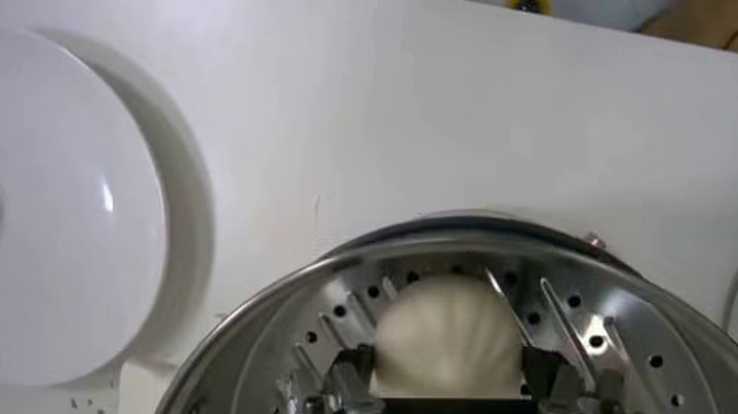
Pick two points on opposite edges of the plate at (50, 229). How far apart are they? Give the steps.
True span ≈ 28.7 cm
Edge pixels: (75, 57), (75, 378)
Span in pixels = 378 - 57 = 321 px
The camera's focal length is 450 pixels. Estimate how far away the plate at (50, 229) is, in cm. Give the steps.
Distance from the camera = focal length × true span / span in pixels = 450 × 28.7 / 321 = 40.2 cm
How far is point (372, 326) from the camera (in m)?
0.252
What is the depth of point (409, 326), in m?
0.234
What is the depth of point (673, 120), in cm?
35.5
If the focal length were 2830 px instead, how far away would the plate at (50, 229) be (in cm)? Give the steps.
Distance from the camera = focal length × true span / span in pixels = 2830 × 28.7 / 321 = 253.0 cm
